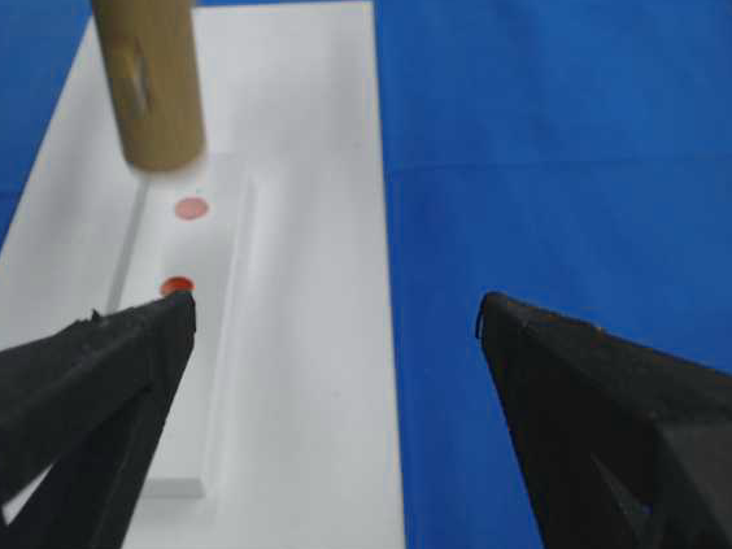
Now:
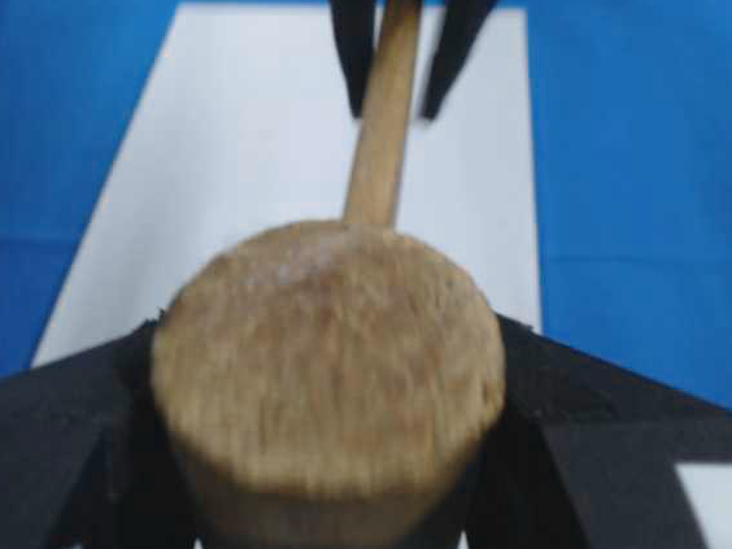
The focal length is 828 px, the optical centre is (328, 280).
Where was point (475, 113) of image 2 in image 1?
[334, 75]
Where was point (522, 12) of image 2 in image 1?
[371, 1]
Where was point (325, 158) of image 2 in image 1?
[217, 117]
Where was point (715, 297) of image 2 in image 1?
[520, 185]
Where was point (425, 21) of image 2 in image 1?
[292, 13]
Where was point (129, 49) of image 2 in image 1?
[49, 53]
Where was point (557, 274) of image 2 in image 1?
[401, 180]
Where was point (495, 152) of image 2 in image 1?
[350, 101]
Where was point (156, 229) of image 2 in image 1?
[84, 177]
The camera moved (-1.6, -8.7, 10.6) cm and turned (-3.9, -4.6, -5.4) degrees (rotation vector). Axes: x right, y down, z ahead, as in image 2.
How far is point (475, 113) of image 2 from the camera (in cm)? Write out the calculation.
In image 1: (334, 75)
Lens distortion: small
Without the rotation = (334, 75) rotated by (3.9, 4.6, 5.4) degrees = (424, 18)
Shift in y = 18 - 113 = -95 px
Pixels from centre = 18 - 280 = -262 px
Depth = (focal length * move down - pixels from centre * move ahead) / shift = (828 * (-8.7) - (-262) * 10.6) / (-95) = (-7203.6 - (-2777.2)) / (-95) = -4426.4 / (-95) = 46.6 cm
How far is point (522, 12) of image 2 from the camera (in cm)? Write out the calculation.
In image 1: (371, 1)
Lens distortion: small
Without the rotation = (371, 1) rotated by (3.9, 4.6, 5.4) degrees = (470, -57)
Shift in y = -57 - 12 = -69 px
Pixels from centre = -57 - 280 = -337 px
Depth = (focal length * move down - pixels from centre * move ahead) / shift = (828 * (-8.7) - (-337) * 10.6) / (-69) = (-7203.6 - (-3572.2)) / (-69) = -3631.4 / (-69) = 52.6 cm
